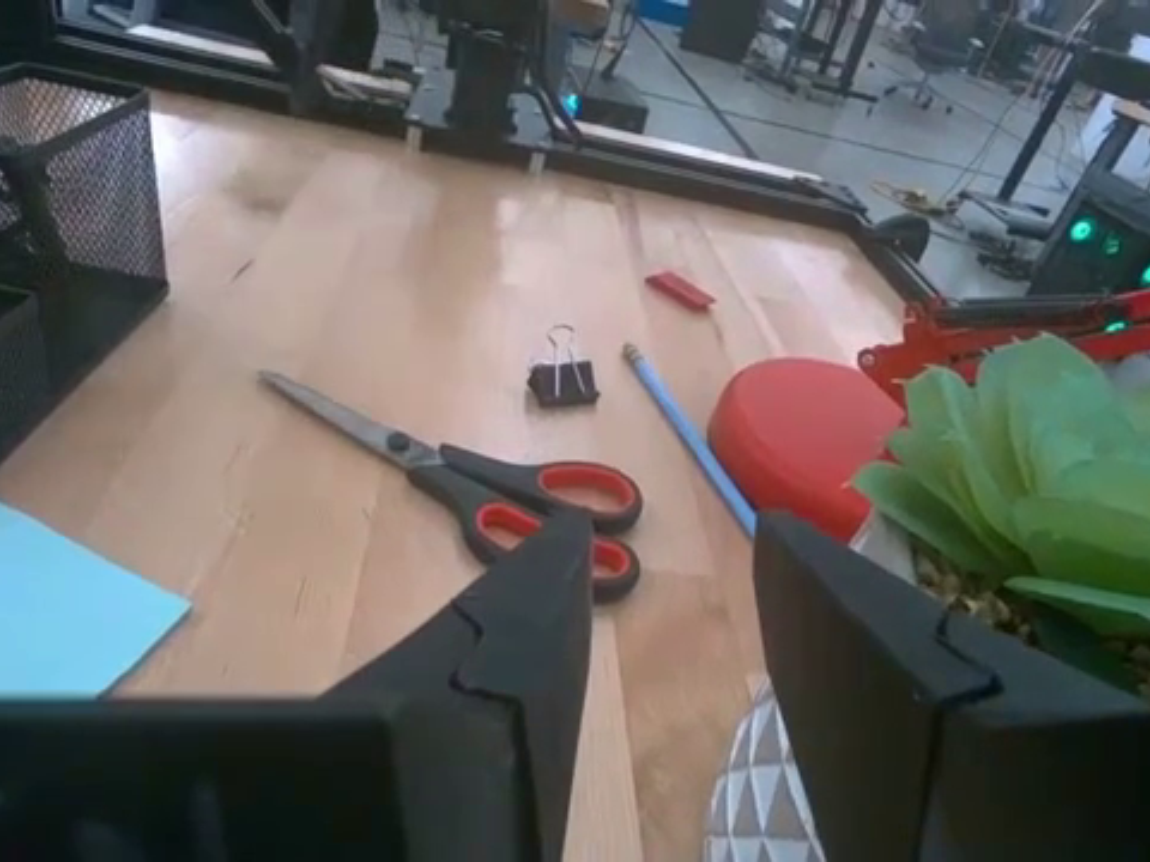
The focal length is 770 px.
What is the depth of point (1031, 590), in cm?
13.3
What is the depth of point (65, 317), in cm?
30.5
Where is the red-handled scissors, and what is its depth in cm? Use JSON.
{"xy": [492, 492], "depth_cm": 31.2}
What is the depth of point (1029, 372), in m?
0.17
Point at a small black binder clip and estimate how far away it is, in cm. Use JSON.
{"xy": [561, 381], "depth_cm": 39.5}
